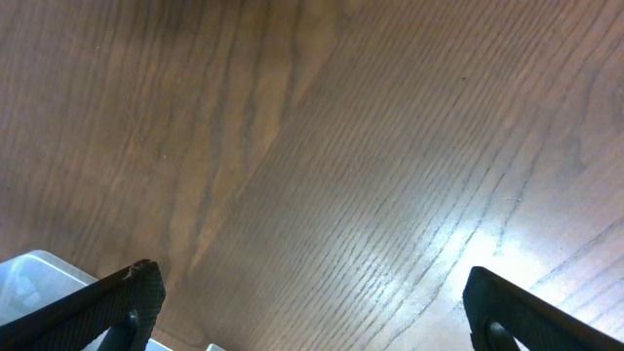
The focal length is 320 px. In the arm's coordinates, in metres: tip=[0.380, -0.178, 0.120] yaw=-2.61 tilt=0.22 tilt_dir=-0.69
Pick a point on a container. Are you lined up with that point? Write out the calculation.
Container: at (28, 278)
Going straight down, the gripper lands at: (324, 184)
Gap right in the picture ≈ -0.246 m
Gap up in the picture ≈ -0.089 m
Picture right, in the arm's axes = (cos(yaw), sin(yaw)) = (cos(-2.61), sin(-2.61)) = (-0.862, -0.507)
Picture up, in the arm's axes = (-sin(yaw), cos(yaw)) = (0.507, -0.862)
Move = gap right × picture right + gap up × picture up = -0.246 × (-0.862, -0.507) + (-0.089) × (0.507, -0.862) = (0.167, 0.201) m
Target = tip + move = (0.380, -0.178) + (0.167, 0.201) = (0.547, 0.023) m
Length of the move = √(0.167² + 0.201²) = 0.261 m
Lined up (within 0.02 m)? 0.261 ≥ 0.02, so no
